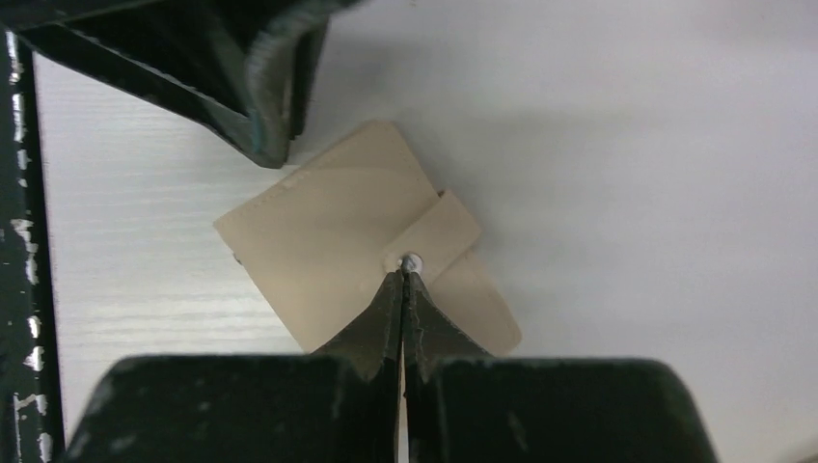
1. How far is it, along the gripper's heading, from the fingertips to the card holder near (318,251)? Use a full sentence.
The forward offset of the card holder near (318,251) from the gripper's fingertips along the gripper's axis is 14 mm.
2. what sideways move puts the gripper in line with the card holder near (318,251)? Use a full sentence.
Relative to the jaws, the side-to-side position of the card holder near (318,251) is 32 mm left.
